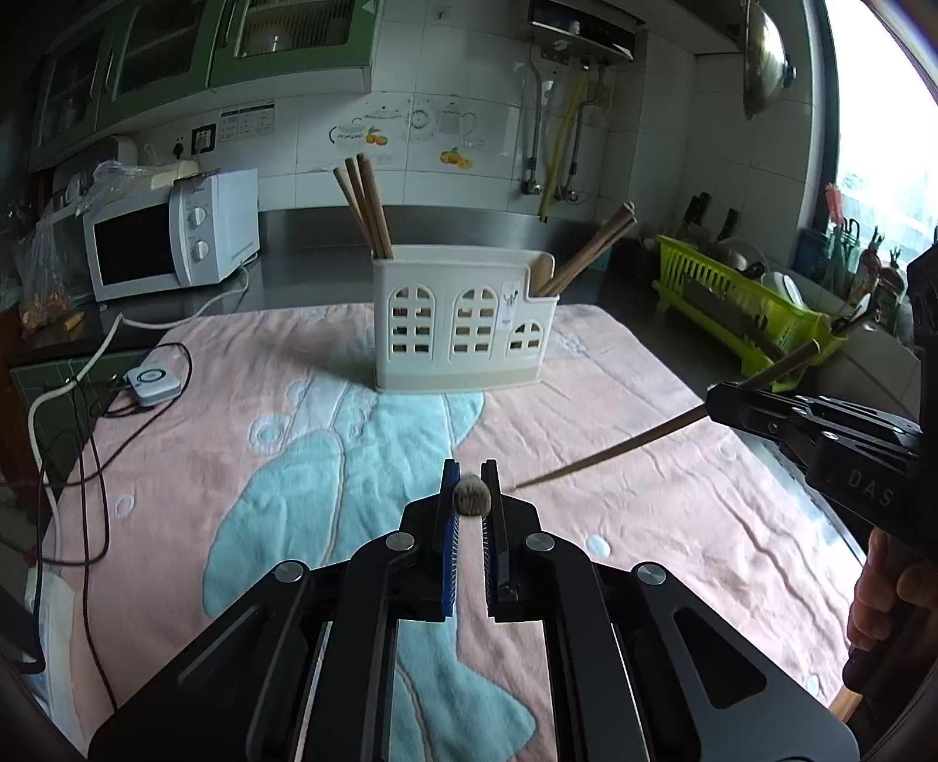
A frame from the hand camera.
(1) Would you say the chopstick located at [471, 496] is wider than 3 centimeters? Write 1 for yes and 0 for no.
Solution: 0
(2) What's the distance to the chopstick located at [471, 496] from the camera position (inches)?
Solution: 4.1 inches or so.
